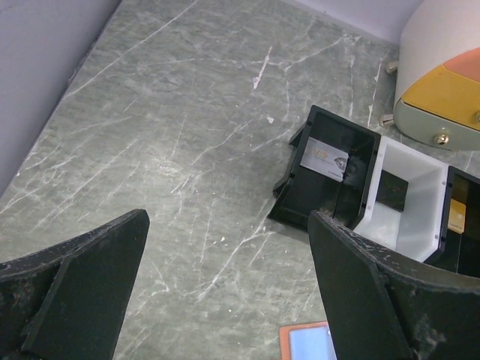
Counting only the direction the gripper points, the grey card at (324, 159) is ahead of the jaw tips by 0.28 m.
The Euclidean distance from the gripper fingertips to the card holder at (311, 347) is 0.36 m.
Seen from the wrist camera, the grey card at (324, 159) is offset from the fingertips by 0.14 m right.
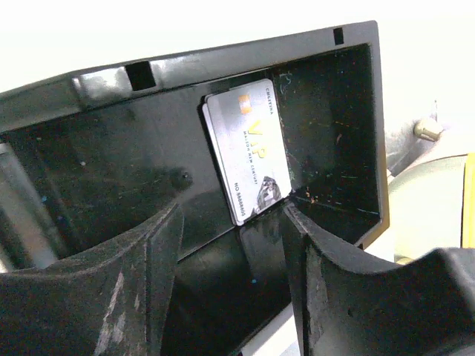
Counting only the direction the gripper points, the grey credit card at (245, 148) is ahead of the jaw tips by 0.06 m.
The Euclidean distance from the gripper fingertips to the black tray at (326, 141) is 0.07 m.
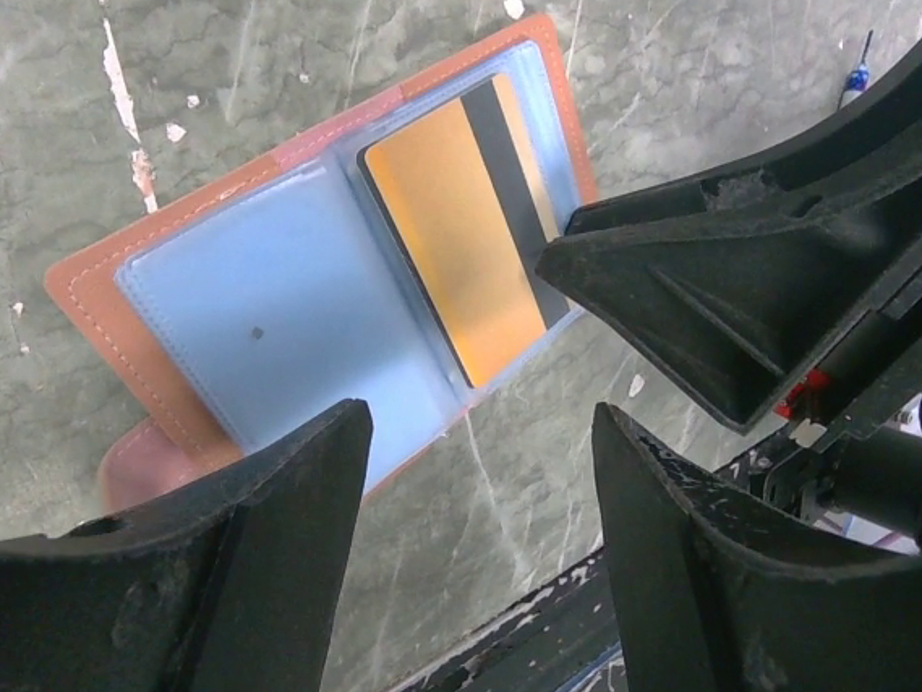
Counting only the direction the gripper points, the small blue-white pen at (857, 76) is ahead of the jaw tips by 0.25 m.
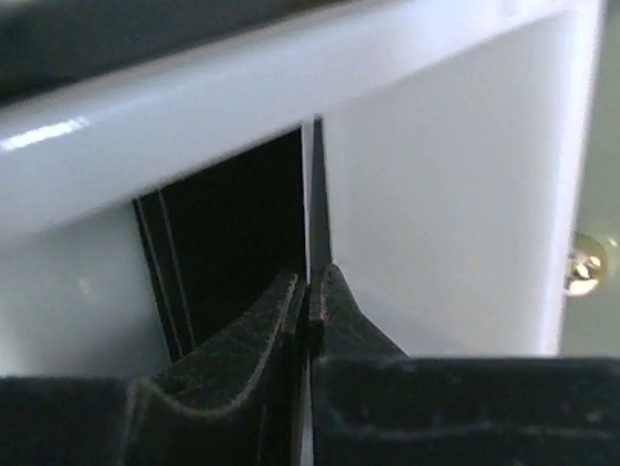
Counting only the direction the gripper points, the thin black card at (232, 236) is ahead of the jaw tips by 0.01 m.
